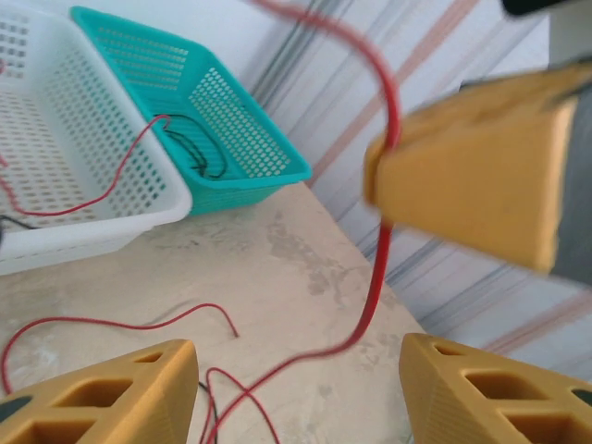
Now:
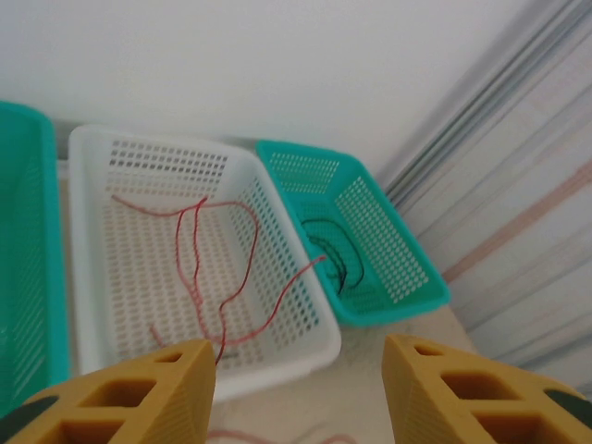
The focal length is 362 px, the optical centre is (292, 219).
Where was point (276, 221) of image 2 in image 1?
[105, 91]
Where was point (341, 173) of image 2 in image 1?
[192, 64]
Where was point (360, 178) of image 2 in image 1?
[213, 69]
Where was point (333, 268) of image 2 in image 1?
[191, 160]
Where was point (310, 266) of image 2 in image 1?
[148, 129]
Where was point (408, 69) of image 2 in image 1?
out of view
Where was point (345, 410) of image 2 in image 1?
[213, 286]
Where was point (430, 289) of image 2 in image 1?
[292, 168]
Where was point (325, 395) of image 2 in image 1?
[189, 274]
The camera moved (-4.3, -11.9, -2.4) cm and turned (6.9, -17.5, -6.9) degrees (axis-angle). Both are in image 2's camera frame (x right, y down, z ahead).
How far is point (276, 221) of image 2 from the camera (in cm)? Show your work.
Same point in image 1: (105, 91)
Lens distortion: small
With the camera's turn undone = (105, 91) rotated by (-6.9, 17.5, 6.9) degrees = (245, 135)
Disparity in y = 135 - 221 = -86 px
Pixels from centre = 135 - 219 = -84 px
Depth = (focal length * move down - pixels from centre * move ahead) / disparity = (362 * (-11.9) - (-84) * (-2.4)) / (-86) = (-4307.8 - 201.6) / (-86) = -4509.4 / (-86) = 52.4 cm
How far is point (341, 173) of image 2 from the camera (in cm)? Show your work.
Same point in image 1: (192, 64)
Lens distortion: small
With the camera's turn undone = (192, 64) rotated by (-6.9, 17.5, 6.9) degrees = (322, 113)
Disparity in y = 113 - 173 = -60 px
Pixels from centre = 113 - 219 = -106 px
Depth = (focal length * move down - pixels from centre * move ahead) / disparity = (362 * (-11.9) - (-106) * (-2.4)) / (-60) = (-4307.8 - 254.4) / (-60) = -4562.2 / (-60) = 76.0 cm
